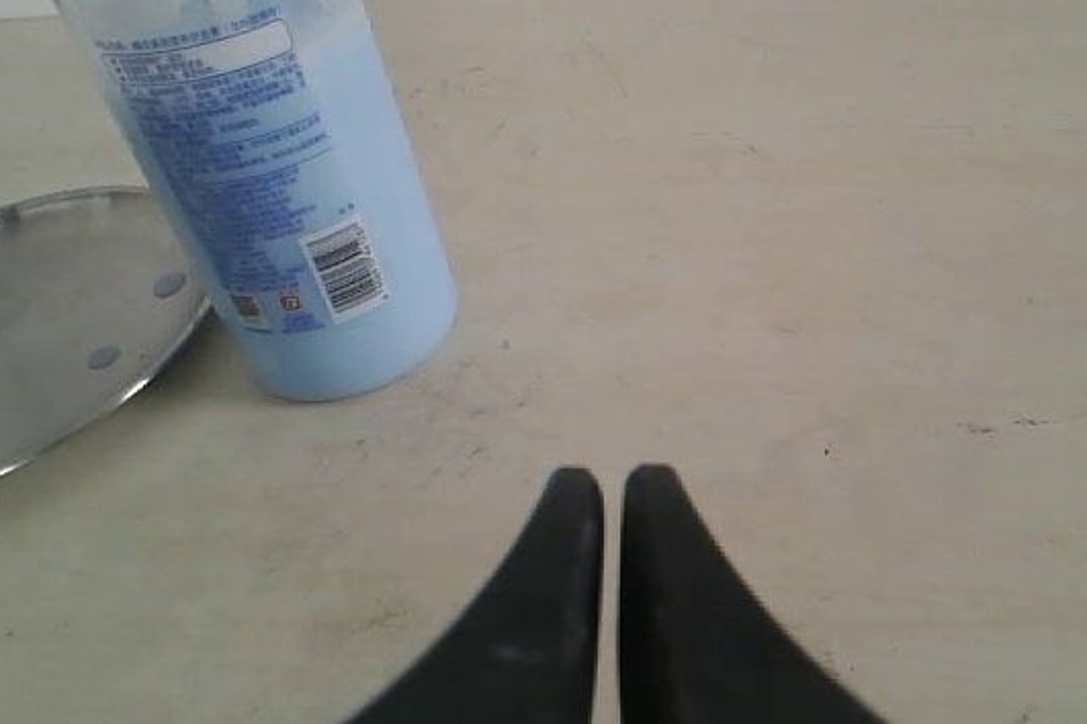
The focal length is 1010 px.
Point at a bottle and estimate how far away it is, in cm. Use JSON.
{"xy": [281, 168], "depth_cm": 32.2}
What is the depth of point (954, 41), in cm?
53.2
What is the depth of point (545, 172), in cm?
49.1
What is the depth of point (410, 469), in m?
0.348
